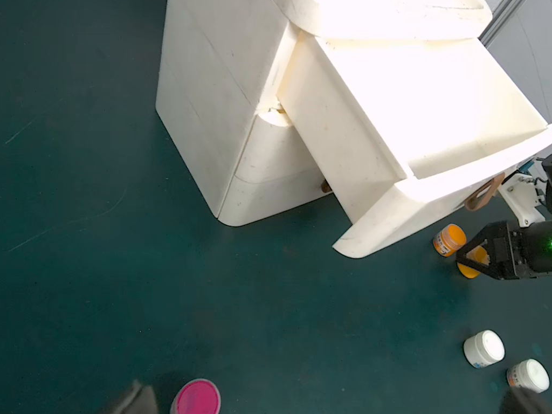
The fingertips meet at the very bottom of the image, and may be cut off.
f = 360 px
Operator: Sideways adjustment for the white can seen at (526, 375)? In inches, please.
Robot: 9.1 in right
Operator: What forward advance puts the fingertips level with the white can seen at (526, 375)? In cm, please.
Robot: 23.1 cm
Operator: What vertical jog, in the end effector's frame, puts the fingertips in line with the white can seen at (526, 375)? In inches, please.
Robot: 10.8 in down
